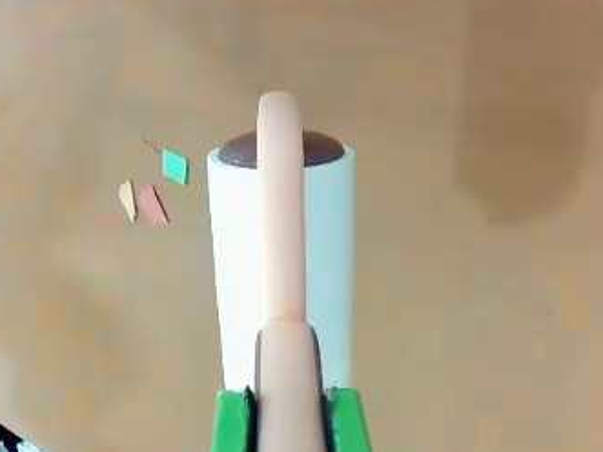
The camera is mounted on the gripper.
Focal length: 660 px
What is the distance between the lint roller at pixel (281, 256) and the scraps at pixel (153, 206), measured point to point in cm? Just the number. 31.5
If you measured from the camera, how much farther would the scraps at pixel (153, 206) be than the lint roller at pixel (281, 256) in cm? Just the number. 29.8
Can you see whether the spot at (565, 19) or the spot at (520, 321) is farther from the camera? spot at (520, 321)
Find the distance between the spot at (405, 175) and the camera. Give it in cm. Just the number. 34.0
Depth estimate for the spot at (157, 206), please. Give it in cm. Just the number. 46.0
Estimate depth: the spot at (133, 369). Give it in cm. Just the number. 52.8
